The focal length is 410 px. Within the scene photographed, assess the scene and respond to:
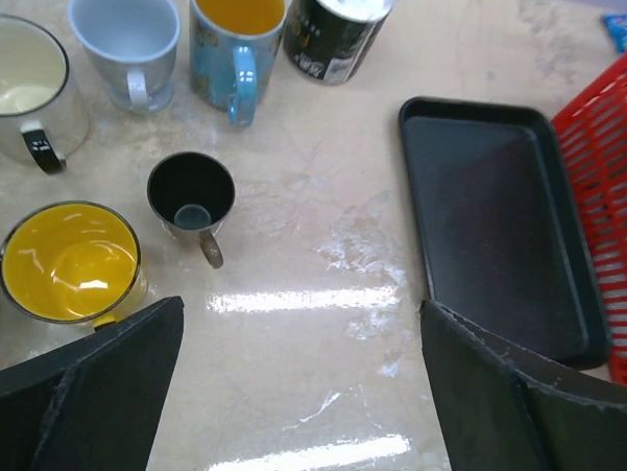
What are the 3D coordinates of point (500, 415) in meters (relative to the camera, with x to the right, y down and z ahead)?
(0.039, 0.037, 0.083)

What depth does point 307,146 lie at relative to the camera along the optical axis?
1.516ft

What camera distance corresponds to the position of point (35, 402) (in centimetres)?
7.1

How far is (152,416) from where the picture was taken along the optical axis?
121 mm

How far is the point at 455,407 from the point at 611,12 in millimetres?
894

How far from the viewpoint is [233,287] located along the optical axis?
0.395m

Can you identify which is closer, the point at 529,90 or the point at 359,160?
the point at 359,160

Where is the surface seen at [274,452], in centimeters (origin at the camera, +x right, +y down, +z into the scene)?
(-3.5, 19.6, 36.3)

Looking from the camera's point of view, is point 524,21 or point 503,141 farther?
point 524,21

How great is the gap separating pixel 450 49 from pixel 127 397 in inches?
23.91

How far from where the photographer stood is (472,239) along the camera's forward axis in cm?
48.6

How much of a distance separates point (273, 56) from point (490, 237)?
32.7 cm

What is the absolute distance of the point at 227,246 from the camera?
0.405 meters

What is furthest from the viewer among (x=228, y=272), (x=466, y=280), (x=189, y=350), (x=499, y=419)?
(x=466, y=280)

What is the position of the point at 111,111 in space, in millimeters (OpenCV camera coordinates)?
(-204, -125, 412)

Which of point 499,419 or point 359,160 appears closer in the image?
point 499,419

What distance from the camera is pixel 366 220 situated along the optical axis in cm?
45.5

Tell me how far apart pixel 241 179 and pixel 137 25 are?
0.166 metres

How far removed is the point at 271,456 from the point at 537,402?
1.136ft

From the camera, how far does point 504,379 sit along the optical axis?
0.081 meters

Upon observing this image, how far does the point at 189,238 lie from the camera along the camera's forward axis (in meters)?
0.352

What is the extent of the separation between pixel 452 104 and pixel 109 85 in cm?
39.1

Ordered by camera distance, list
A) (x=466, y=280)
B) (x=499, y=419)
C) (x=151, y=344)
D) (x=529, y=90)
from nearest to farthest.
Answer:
(x=499, y=419)
(x=151, y=344)
(x=466, y=280)
(x=529, y=90)
